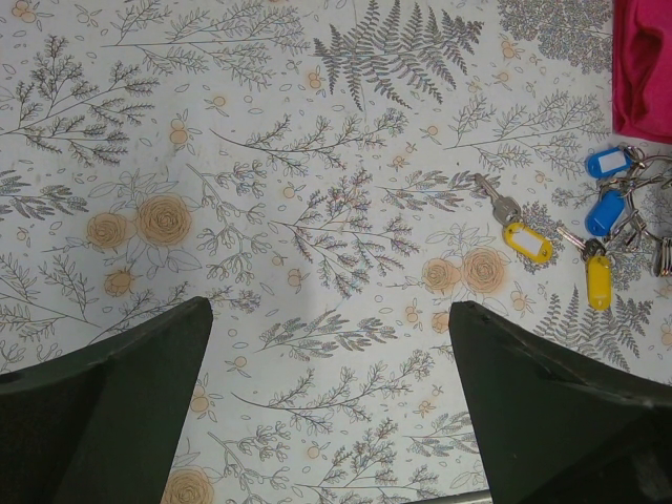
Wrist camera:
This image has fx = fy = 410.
Operator: In this gripper-camera view, which is farther from the fingertips: the yellow key at [521, 238] or the blue key at [610, 207]?
[A] the blue key [B] the yellow key
Robot: A
Operator: Which horizontal direction does the red cloth at [643, 21] take toward the yellow key at [521, 238] in this image, right or left?
[A] left [B] right
Robot: A
Operator: To place the red cloth at [643, 21] at the blue key at [610, 207], would a person move it down or up in the picture?
[A] up [B] down
Robot: B
